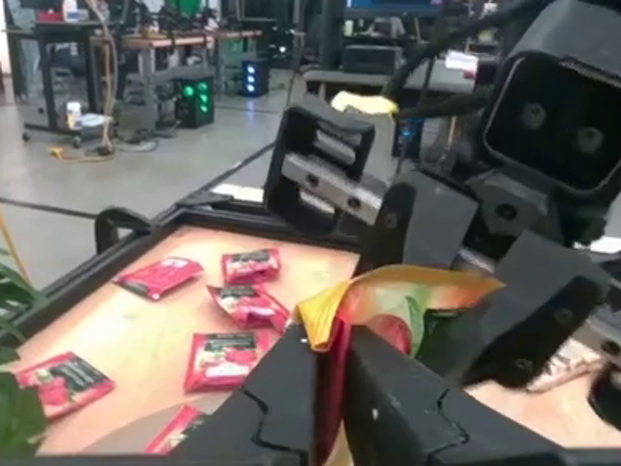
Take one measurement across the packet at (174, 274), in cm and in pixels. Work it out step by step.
Physical size ~ 7.5 cm
Edges: (131, 290), (200, 265)
Size in pixels = sqrt((200 - 131)**2 + (290 - 265)**2) = 73 px
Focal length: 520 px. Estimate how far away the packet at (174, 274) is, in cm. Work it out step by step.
Distance = focal length * physical size / size in pixels = 520 * 7.5 / 73 = 53.4 cm
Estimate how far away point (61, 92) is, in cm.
471.0
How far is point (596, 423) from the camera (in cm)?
36.8
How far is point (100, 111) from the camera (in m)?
4.66
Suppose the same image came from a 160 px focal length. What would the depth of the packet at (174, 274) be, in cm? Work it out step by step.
Distance = focal length * physical size / size in pixels = 160 * 7.5 / 73 = 16.4 cm
